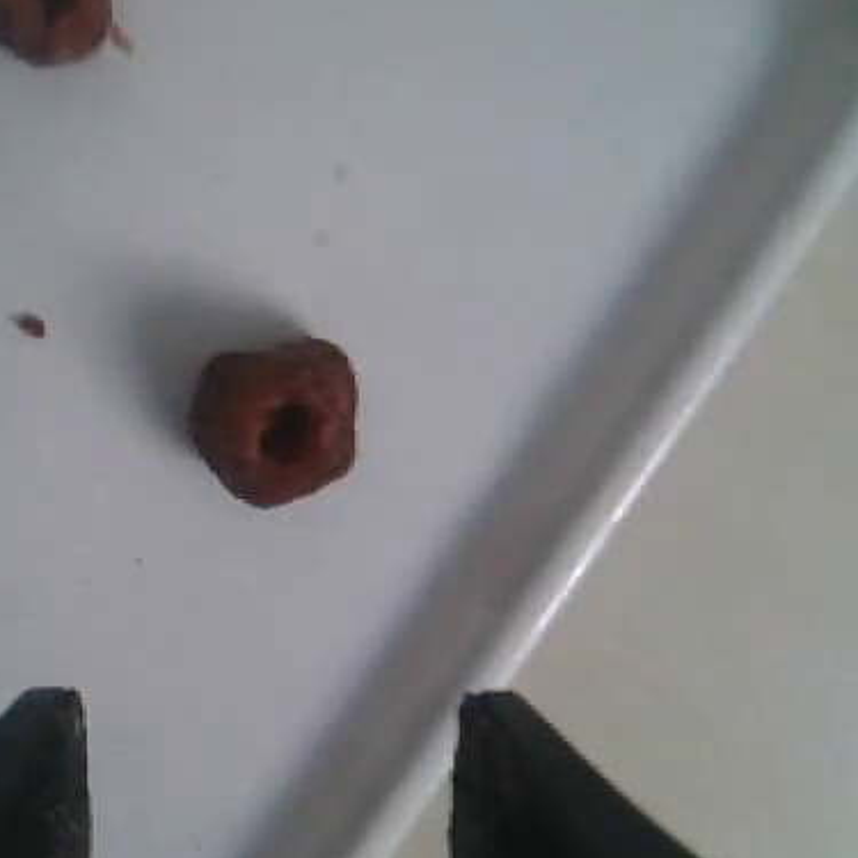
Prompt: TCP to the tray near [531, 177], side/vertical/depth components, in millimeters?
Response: 48 right, 48 up, 102 forward

